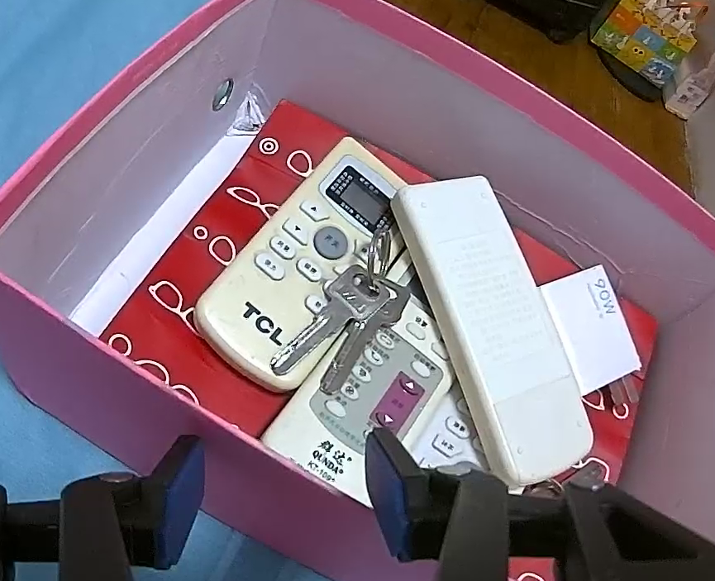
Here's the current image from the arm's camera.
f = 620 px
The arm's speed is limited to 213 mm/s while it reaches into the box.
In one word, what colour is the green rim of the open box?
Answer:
Pink
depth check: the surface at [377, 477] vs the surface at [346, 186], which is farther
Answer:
That would be the surface at [346, 186].
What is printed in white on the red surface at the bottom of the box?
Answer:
Outlines of glasses and circles
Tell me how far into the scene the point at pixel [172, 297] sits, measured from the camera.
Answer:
Estimated at 243 mm.
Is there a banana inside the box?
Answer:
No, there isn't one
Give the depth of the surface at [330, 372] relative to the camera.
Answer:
It's about 244 mm away.
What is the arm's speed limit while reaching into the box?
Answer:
213 mm/s
